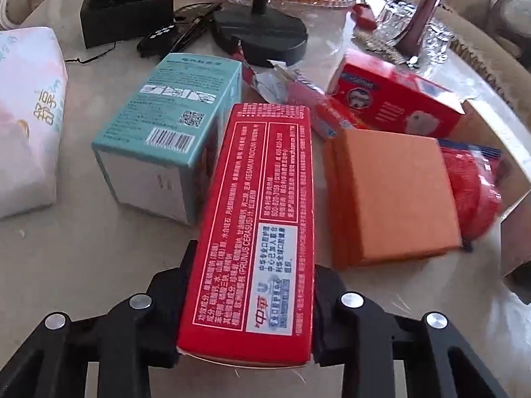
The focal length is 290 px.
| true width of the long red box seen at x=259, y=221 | 0.033 m |
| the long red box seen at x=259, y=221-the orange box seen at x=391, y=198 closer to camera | the long red box |
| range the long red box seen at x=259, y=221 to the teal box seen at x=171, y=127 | 0.055 m |
